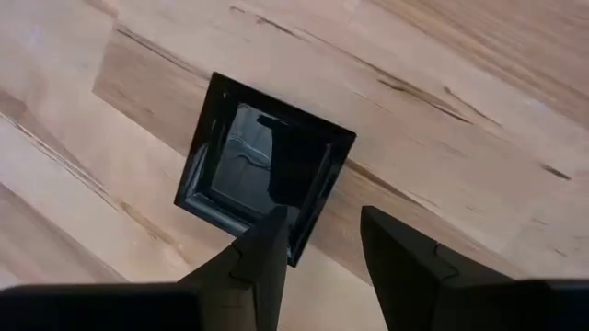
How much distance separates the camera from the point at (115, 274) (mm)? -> Its depth is about 184 mm.
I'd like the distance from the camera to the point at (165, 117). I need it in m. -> It's about 0.151 m away.
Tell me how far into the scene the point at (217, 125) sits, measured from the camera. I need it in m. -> Its depth is about 0.135 m.
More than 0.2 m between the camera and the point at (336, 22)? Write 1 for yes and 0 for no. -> 0
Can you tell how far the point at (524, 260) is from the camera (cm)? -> Close to 12.0 cm.
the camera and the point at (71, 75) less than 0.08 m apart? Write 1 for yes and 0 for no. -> 0
